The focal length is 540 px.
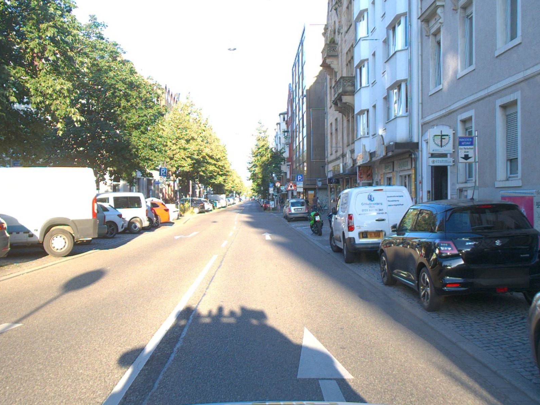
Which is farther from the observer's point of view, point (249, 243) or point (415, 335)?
point (249, 243)

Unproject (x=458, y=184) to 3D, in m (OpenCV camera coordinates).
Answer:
(6.30, -0.58, 18.23)

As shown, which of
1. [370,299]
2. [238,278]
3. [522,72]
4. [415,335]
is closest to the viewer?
[415,335]

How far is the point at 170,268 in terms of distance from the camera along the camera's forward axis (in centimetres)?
1263

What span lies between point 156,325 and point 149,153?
2549cm

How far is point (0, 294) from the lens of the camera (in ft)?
29.1

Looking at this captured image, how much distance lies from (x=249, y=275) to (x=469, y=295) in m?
4.65

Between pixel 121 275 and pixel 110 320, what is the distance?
14.5 ft

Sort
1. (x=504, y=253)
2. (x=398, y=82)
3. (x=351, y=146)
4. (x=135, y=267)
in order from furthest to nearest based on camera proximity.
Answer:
(x=351, y=146) → (x=398, y=82) → (x=135, y=267) → (x=504, y=253)

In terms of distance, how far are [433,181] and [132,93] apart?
58.8 feet

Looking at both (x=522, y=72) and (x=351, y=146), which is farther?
(x=351, y=146)

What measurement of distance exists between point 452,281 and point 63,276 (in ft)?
25.3

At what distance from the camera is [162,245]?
1907cm

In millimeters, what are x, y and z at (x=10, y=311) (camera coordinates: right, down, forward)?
(-3550, 1416, 7439)

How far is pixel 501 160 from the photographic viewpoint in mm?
15194

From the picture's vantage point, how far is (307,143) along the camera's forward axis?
69798mm

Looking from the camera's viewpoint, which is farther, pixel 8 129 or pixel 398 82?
pixel 398 82

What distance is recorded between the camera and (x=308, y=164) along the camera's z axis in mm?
69793

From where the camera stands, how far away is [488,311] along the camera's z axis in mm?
7440

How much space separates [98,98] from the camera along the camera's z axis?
3067cm

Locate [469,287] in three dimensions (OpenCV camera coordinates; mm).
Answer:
(2598, 1046, 7104)

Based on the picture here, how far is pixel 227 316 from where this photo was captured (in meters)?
7.44

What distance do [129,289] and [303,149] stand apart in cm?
6715
